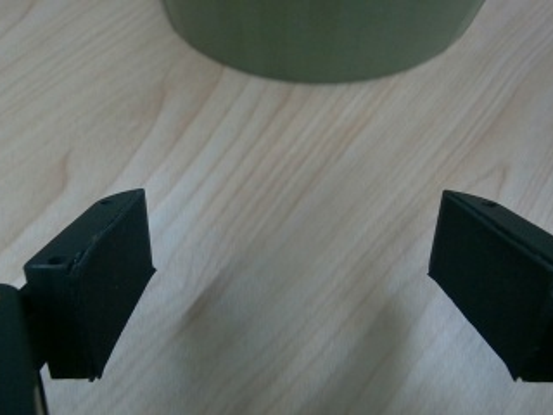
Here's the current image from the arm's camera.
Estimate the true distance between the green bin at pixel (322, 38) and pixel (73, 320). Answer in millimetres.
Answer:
Roughly 125 mm.
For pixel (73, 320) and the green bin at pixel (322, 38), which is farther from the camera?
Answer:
The green bin at pixel (322, 38).
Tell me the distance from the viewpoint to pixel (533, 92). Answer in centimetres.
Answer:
Roughly 15.8 cm.
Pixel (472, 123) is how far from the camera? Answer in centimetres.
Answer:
Roughly 15.1 cm.
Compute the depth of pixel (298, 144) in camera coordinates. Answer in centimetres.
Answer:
Roughly 14.6 cm.
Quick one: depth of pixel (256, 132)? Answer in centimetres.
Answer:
Roughly 14.9 cm.
